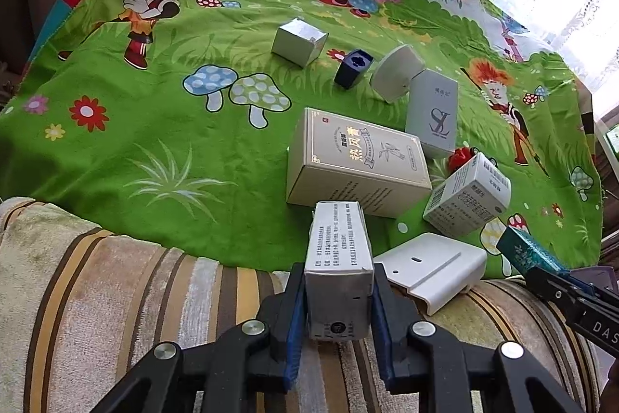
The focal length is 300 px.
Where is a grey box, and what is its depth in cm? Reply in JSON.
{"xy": [338, 246], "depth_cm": 11.6}
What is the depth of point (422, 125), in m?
0.27
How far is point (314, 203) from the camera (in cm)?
21.6
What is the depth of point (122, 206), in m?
0.15
